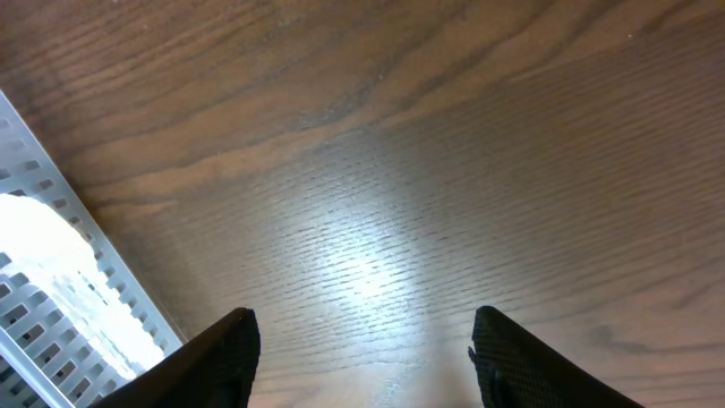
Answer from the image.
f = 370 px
### The white basket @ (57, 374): still ahead of the fingertips after they advance 0.15 meters in the direction they face?
No

### left or right of the jaws: the white basket
Tell me briefly.
From what I can see, left.

